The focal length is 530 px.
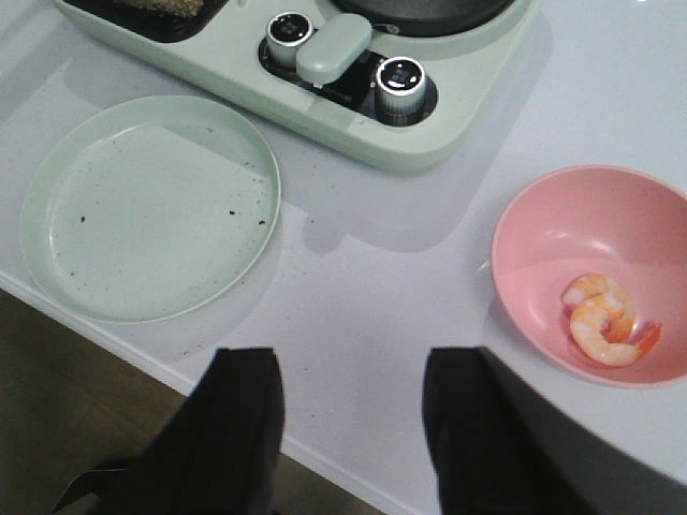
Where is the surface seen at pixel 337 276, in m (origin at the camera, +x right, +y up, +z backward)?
(-0.002, -0.022, -0.372)

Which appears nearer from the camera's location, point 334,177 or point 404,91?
point 404,91

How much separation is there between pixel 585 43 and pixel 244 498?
0.484 metres

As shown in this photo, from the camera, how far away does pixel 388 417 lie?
1.087 feet

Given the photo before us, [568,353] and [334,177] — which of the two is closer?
[568,353]

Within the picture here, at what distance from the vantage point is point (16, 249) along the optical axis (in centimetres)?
39.7

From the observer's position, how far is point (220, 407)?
91 mm

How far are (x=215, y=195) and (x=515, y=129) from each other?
24.0 centimetres

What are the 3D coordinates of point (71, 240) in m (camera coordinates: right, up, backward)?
(-0.197, 0.003, -0.391)

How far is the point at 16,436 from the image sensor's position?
1.182 meters

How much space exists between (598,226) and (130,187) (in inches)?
13.33

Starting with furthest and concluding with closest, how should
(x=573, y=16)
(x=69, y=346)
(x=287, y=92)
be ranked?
(x=69, y=346), (x=573, y=16), (x=287, y=92)

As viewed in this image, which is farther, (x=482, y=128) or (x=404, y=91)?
(x=482, y=128)

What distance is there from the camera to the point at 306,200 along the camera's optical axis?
398mm

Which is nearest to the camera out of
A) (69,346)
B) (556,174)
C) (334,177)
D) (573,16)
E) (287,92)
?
(556,174)

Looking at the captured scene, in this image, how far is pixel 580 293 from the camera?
1.114 feet

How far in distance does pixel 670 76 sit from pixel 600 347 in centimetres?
25.3

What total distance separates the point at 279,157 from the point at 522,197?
0.188 meters

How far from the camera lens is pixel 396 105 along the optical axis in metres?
0.346

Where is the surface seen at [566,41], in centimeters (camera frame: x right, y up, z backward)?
(19.2, 17.3, -45.3)

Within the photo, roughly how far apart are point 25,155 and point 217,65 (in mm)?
184

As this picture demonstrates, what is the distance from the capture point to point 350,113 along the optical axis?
1.170 ft

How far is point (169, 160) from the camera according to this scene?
41.5 centimetres
